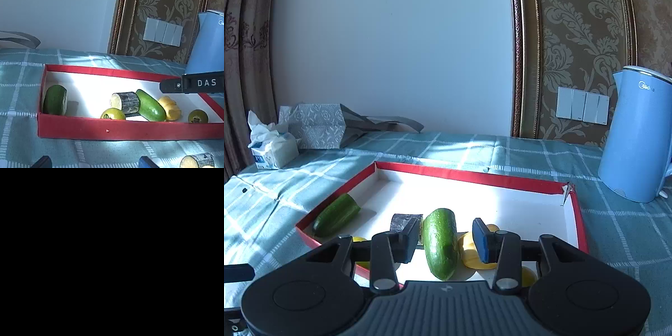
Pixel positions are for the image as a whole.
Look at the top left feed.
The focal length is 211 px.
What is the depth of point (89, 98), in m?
0.357
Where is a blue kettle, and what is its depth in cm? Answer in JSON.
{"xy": [216, 45], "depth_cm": 51.1}
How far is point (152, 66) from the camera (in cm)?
64.0
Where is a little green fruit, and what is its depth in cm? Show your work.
Position in the image: (113, 114)
Edge pixels: (102, 112), (124, 114)
Span in pixels = √((124 − 102)² + (114 − 112)²) = 22 px
Physical span ≈ 2.8 cm
Distance from the camera = focal length × physical span ÷ span in pixels = 211 × 2.8 ÷ 22 = 26.9 cm
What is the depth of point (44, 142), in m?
0.244
